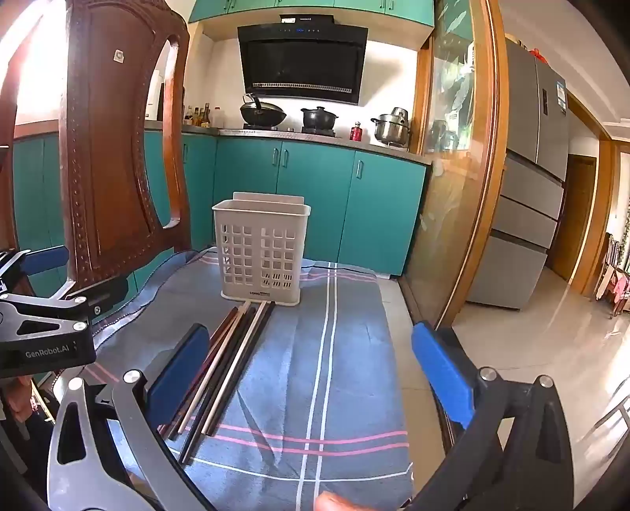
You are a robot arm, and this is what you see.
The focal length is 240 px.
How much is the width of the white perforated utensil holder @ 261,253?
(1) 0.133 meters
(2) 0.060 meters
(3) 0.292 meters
1
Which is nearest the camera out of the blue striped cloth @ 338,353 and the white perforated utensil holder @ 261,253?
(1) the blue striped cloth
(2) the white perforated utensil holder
1
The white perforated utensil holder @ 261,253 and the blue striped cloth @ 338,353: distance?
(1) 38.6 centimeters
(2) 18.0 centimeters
2
